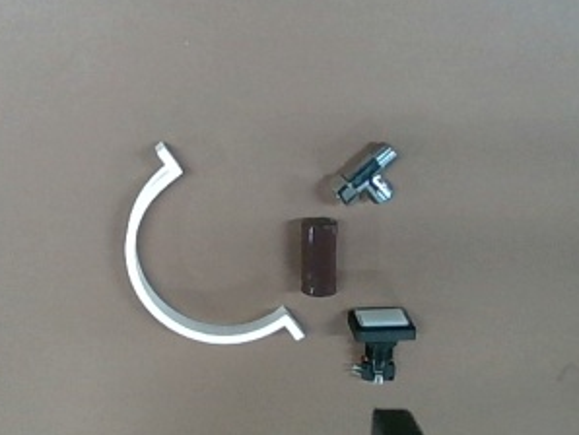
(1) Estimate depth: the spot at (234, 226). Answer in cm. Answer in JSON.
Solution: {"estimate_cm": 63.2}
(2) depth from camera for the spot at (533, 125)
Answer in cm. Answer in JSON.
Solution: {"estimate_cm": 65.1}
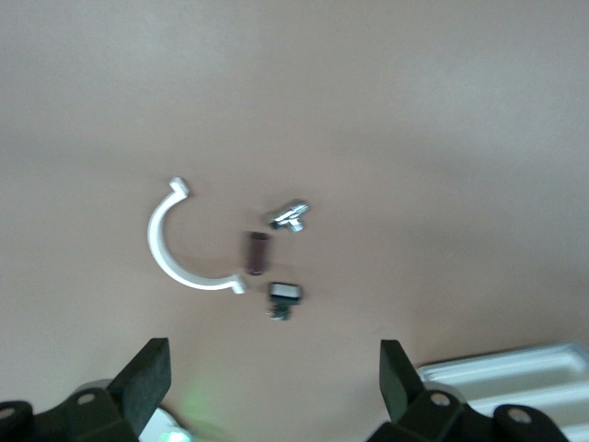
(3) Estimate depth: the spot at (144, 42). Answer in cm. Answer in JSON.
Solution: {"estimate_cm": 45.1}
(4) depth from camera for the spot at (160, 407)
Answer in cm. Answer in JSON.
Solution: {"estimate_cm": 67.2}
